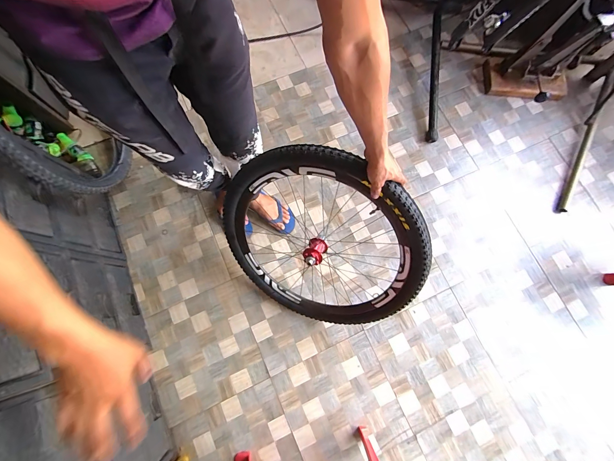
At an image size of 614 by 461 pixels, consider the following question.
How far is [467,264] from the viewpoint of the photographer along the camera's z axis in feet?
3.80

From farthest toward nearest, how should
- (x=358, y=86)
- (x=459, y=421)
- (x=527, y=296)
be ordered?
(x=527, y=296) → (x=459, y=421) → (x=358, y=86)

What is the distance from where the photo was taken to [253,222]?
1150mm

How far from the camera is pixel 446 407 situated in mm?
1032

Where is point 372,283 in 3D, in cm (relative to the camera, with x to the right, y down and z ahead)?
(25.7, 20.9, 110.4)

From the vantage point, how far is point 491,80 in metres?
1.34

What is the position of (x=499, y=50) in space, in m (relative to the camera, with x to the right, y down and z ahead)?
(0.935, -0.871, 1.355)

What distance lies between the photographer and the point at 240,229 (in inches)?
37.21

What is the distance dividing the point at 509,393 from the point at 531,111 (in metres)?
1.26

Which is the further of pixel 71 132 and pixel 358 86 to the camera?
pixel 71 132

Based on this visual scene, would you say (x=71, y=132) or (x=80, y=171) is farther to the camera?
(x=71, y=132)

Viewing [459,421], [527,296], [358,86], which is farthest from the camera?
[527,296]

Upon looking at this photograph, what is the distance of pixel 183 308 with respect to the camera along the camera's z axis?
110.4 cm

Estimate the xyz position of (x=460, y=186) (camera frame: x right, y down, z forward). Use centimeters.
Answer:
(68.0, -19.5, 124.3)

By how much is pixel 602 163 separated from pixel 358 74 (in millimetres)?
1566

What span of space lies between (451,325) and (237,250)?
2.881ft

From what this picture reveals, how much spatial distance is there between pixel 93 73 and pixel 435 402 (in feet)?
4.40

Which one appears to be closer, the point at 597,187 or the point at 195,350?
the point at 195,350

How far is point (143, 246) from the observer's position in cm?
114.6

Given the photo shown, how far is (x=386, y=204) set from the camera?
0.70 meters

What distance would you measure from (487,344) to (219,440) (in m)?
1.07

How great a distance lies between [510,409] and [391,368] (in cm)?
45.5

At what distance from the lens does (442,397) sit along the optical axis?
3.407 ft
